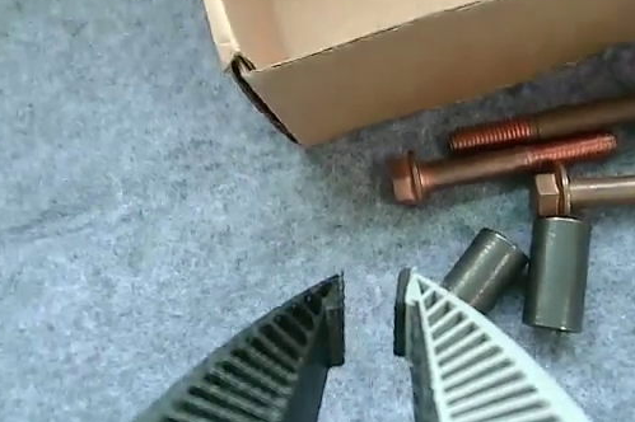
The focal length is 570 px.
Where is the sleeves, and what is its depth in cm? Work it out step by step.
Location: (560, 271)
Endpoints: (551, 329), (564, 218)
Apparent size = √((564 - 551)² + (329 - 218)²) = 112 px
True size ≈ 3.3 cm
Depth = focal length · true size / apparent size = 570 · 3.3 / 112 = 16.8 cm
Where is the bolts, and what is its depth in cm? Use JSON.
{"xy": [500, 165], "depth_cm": 18.8}
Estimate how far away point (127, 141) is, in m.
0.224
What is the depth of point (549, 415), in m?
0.085
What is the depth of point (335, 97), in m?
0.174
